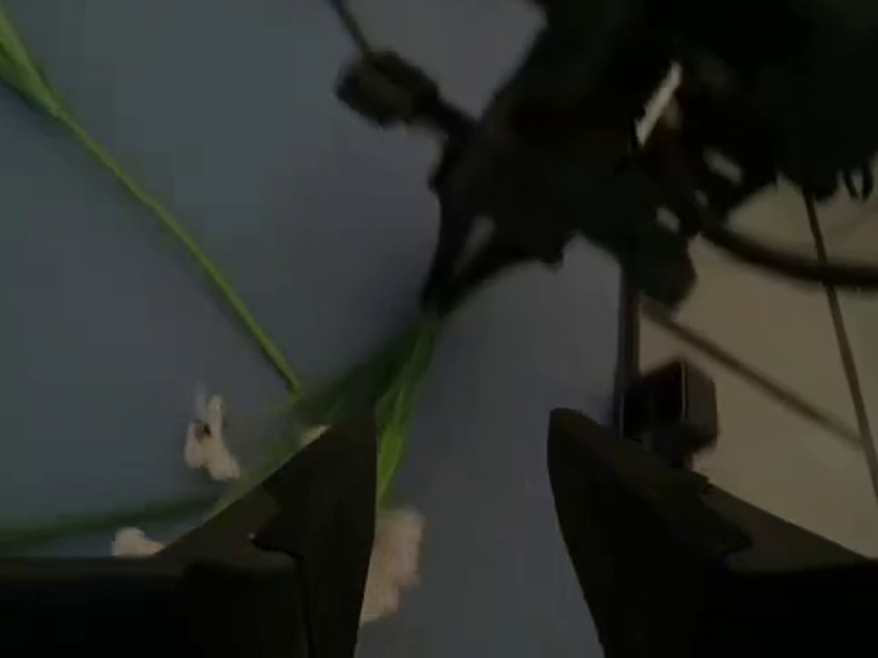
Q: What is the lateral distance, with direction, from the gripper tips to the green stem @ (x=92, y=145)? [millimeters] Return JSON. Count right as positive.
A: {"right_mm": -162}
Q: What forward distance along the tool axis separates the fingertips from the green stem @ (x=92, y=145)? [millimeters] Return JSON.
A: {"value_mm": 195}
